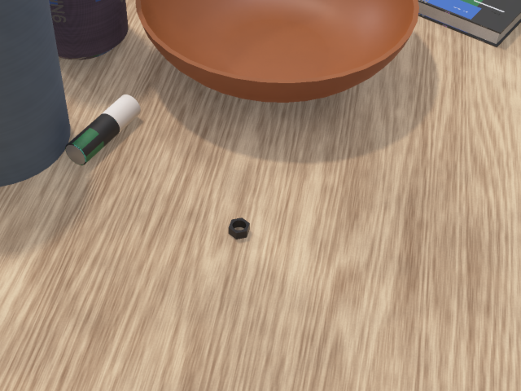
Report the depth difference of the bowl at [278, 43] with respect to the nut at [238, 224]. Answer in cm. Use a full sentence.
Compared with the nut at [238, 224], the bowl at [278, 43] is farther from the lens by 10.8 centimeters.

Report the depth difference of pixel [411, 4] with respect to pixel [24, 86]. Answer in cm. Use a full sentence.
Compared with pixel [24, 86], pixel [411, 4] is farther from the lens by 9.1 centimeters.

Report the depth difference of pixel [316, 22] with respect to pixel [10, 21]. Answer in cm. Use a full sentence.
Compared with pixel [10, 21], pixel [316, 22] is farther from the lens by 16.6 centimeters.

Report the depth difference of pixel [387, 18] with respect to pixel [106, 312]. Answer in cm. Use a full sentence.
Compared with pixel [106, 312], pixel [387, 18] is farther from the lens by 13.7 centimeters.

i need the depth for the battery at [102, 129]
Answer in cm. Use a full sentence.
The battery at [102, 129] appears at a camera distance of 47.5 centimeters.

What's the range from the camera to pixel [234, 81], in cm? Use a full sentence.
By my estimate, pixel [234, 81] is 46.4 centimeters from the camera.

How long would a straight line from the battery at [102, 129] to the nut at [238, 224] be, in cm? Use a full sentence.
The direct distance between the battery at [102, 129] and the nut at [238, 224] works out to 9.6 centimeters.

